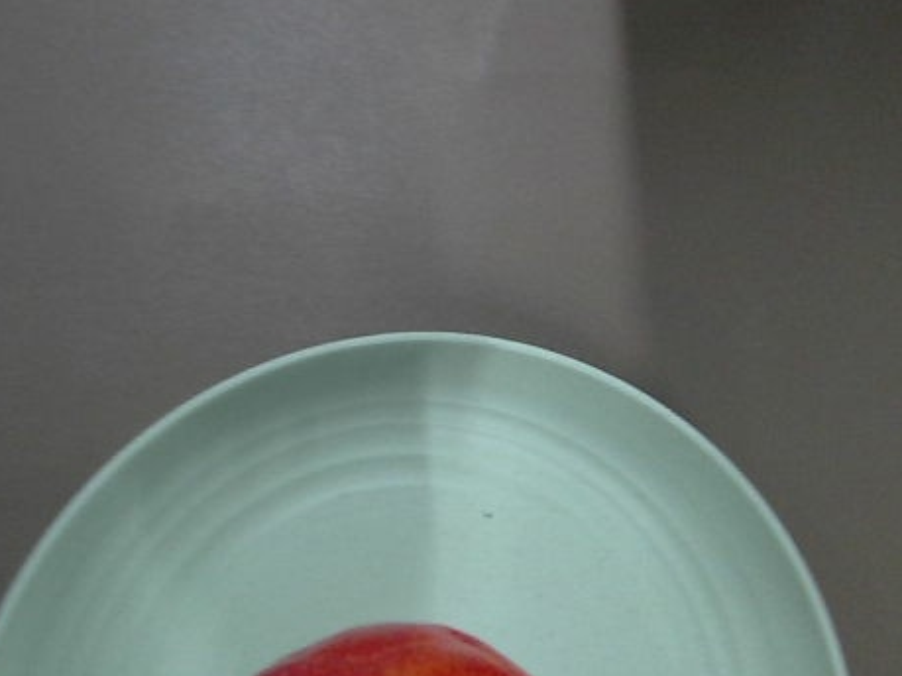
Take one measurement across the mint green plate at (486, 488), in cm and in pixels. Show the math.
Real size ≈ 21.5 cm
Edge pixels: (16, 583), (812, 583)
Size in pixels = 812 - 16 = 796 px
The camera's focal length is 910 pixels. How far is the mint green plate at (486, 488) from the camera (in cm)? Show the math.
Depth = focal length · real size / size in pixels = 910 · 21.5 / 796 = 24.6 cm
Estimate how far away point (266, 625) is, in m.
0.254
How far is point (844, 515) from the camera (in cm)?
27.3
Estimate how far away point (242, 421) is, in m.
0.253
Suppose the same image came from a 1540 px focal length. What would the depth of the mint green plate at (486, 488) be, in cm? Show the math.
Depth = focal length · real size / size in pixels = 1540 · 21.5 / 796 = 41.6 cm
